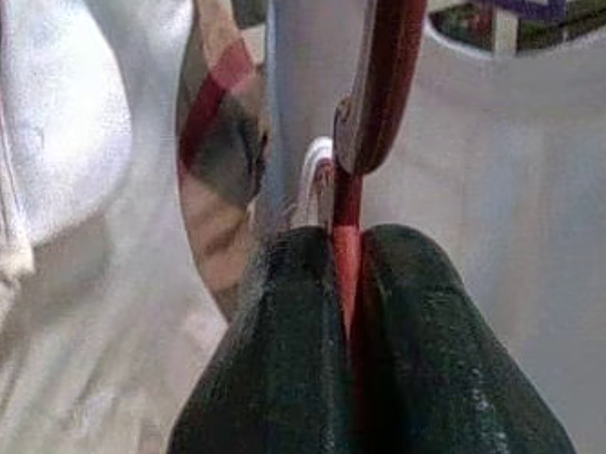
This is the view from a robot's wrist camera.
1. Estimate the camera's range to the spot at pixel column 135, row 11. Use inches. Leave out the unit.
11.6
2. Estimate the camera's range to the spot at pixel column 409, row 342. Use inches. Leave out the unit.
2.8
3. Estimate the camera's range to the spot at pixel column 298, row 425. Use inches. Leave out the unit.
2.4
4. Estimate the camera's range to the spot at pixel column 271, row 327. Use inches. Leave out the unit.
2.7
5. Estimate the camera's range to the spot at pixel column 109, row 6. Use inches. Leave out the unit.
11.3
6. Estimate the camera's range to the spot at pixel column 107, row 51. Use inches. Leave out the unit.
10.7
